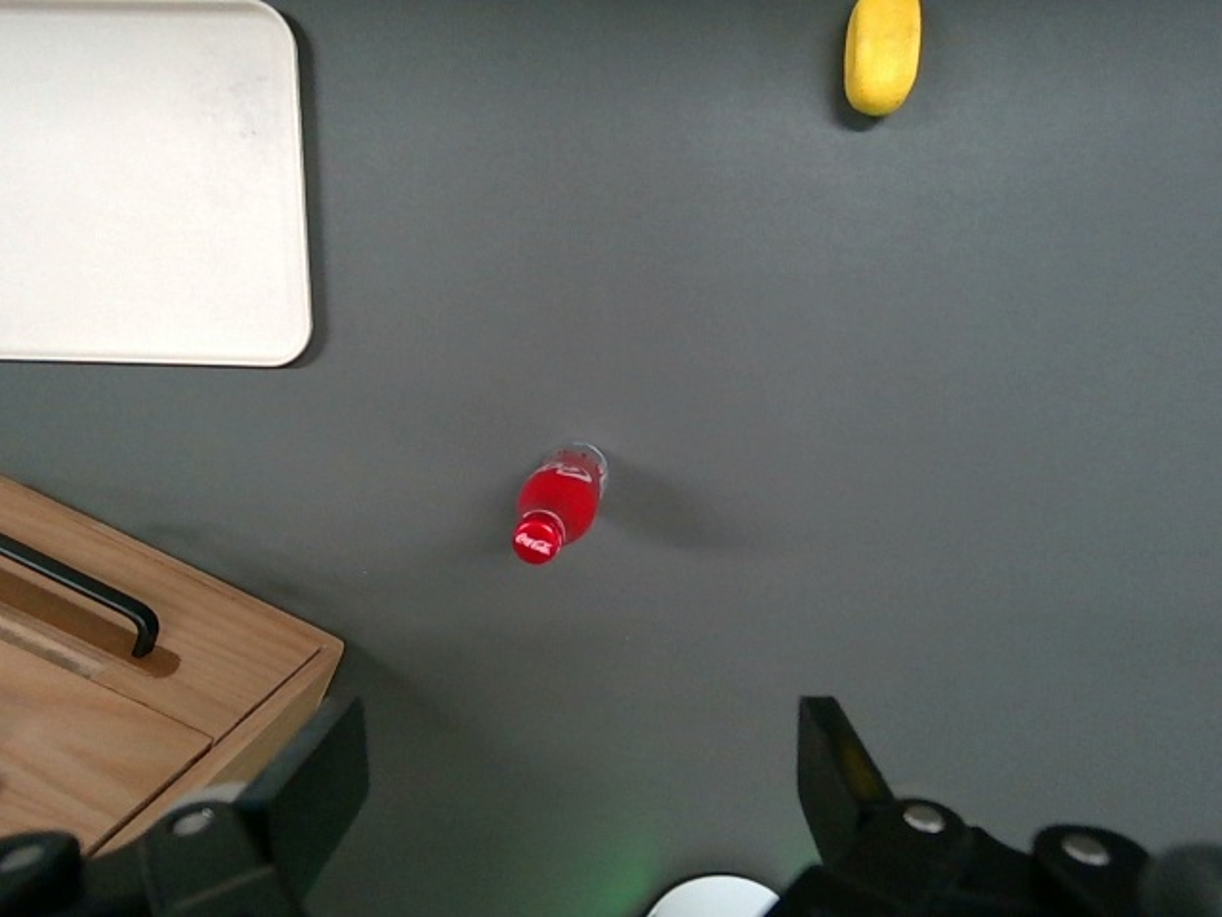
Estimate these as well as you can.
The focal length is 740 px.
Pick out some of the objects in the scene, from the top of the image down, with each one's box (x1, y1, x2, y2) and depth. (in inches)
1. yellow object: [844, 0, 922, 117]; 18.9 in
2. white tray: [0, 0, 311, 365]; 22.8 in
3. red coca-cola bottle: [514, 443, 607, 564]; 18.3 in
4. wooden drawer box: [0, 478, 342, 854]; 17.6 in

